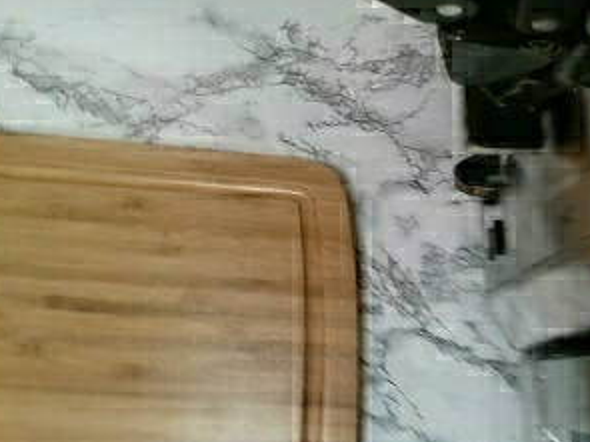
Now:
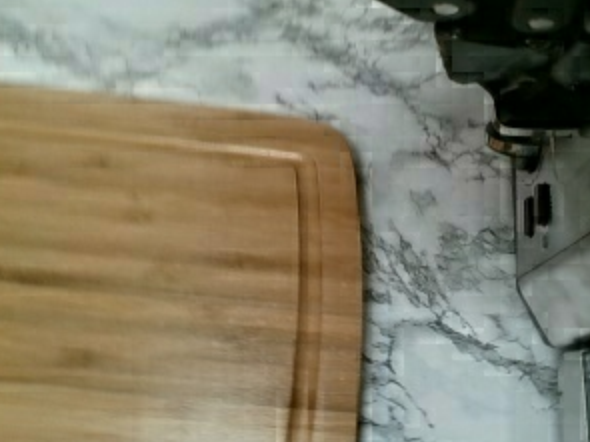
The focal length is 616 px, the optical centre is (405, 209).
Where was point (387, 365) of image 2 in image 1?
[381, 366]
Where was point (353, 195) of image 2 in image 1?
[347, 224]
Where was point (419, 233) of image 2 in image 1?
[404, 252]
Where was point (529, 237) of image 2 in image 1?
[491, 261]
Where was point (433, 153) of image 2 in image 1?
[415, 181]
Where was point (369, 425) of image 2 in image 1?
[368, 417]
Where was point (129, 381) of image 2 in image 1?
[170, 387]
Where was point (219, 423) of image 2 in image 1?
[244, 419]
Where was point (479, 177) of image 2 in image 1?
[455, 201]
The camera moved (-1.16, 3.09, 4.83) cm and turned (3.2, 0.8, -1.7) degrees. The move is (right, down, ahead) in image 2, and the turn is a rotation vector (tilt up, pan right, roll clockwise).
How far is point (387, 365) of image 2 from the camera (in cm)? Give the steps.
Same point in image 1: (381, 366)
Lens distortion: small
Corrected for the turn = (381, 366) rotated by (-3.2, -0.8, 1.7) degrees = (367, 402)
Parallax in y = 402 - 365 = 37 px
Pixels from centre = 402 - 209 = 193 px
Depth = (focal length * move down - pixels from centre * move ahead) / parallax = (616 * 3.09 - 193 * 4.83) / 37 = (1903.44 - 932.19) / 37 = 971.25 / 37 = 26.2 cm
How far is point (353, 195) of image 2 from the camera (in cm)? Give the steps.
Same point in image 1: (347, 224)
Lens distortion: small
Corrected for the turn = (347, 224) rotated by (-3.2, -0.8, 1.7) degrees = (337, 257)
Parallax in y = 257 - 195 = 62 px
Pixels from centre = 257 - 209 = 48 px
Depth = (focal length * move down - pixels from centre * move ahead) / parallax = (616 * 3.09 - 48 * 4.83) / 62 = (1903.44 - 231.84) / 62 = 1671.6 / 62 = 27.0 cm
